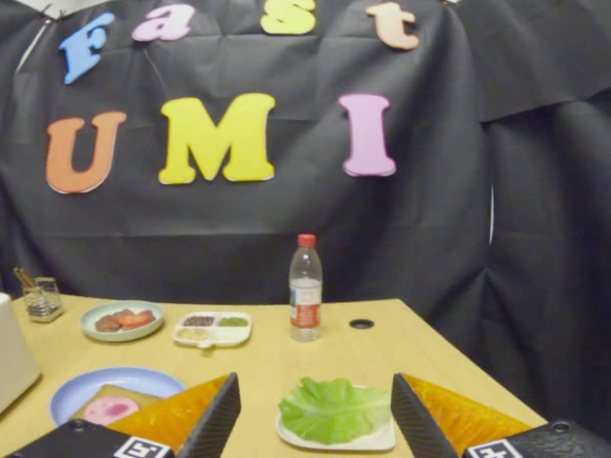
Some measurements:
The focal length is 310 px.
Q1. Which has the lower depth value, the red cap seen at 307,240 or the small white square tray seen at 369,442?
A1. the small white square tray

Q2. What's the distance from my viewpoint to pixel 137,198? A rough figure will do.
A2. 871mm

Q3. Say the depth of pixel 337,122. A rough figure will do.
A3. 935mm

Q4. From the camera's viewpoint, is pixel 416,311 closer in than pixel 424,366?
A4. nope

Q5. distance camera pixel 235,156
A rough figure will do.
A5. 915mm

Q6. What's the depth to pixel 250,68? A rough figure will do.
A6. 890mm

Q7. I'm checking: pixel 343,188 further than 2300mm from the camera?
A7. nope

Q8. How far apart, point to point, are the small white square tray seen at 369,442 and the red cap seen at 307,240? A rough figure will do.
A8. 416mm

